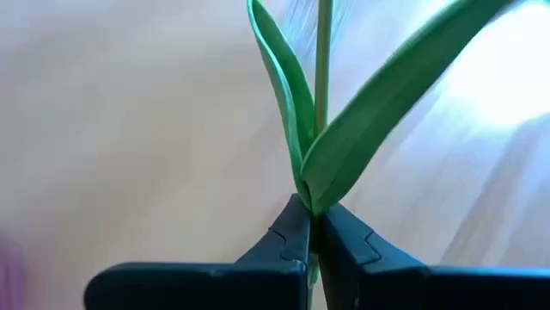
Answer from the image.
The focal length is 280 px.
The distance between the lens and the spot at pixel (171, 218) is 225 millimetres.
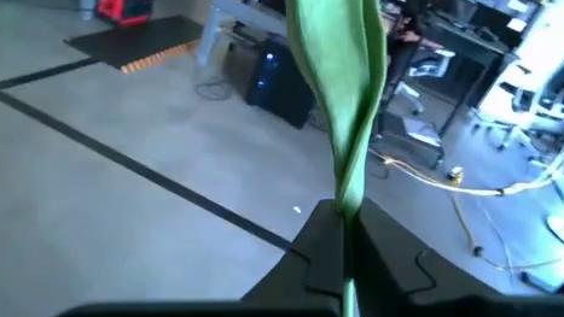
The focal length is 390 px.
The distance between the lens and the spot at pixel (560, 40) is 3963 millimetres.
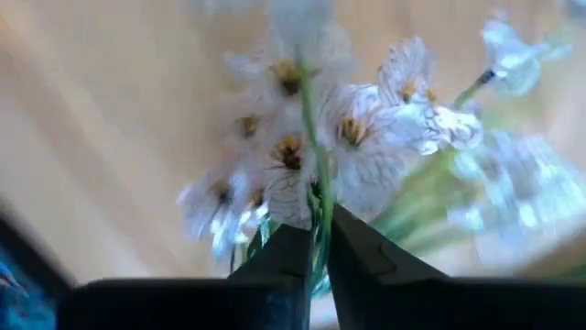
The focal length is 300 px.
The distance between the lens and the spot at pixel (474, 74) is 147 millimetres.
